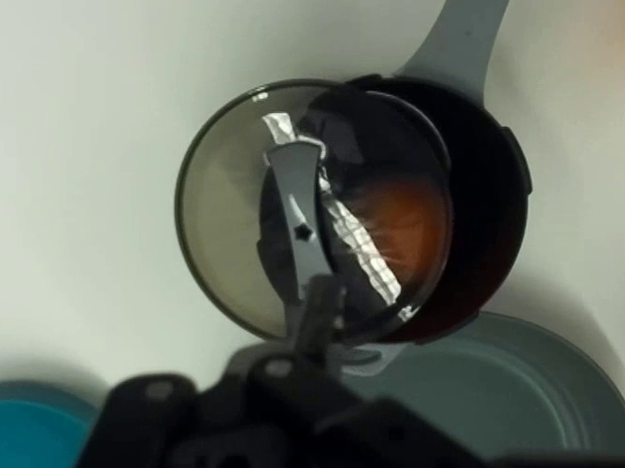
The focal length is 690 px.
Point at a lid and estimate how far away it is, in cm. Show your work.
Position in the image: (312, 179)
Opposite edges: (176, 198), (450, 222)
Size in the image = √((450 − 176)² + (222 − 198)²) = 275 px
Real size ≈ 11.2 cm
Depth = focal length × real size ÷ size in the image = 690 × 11.2 ÷ 275 = 28.1 cm
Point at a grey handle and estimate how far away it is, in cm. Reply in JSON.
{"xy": [449, 63], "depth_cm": 28.0}
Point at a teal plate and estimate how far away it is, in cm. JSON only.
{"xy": [499, 383], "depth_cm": 37.3}
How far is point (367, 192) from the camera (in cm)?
26.3
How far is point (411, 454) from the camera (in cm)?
8.8
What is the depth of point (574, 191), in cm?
38.2
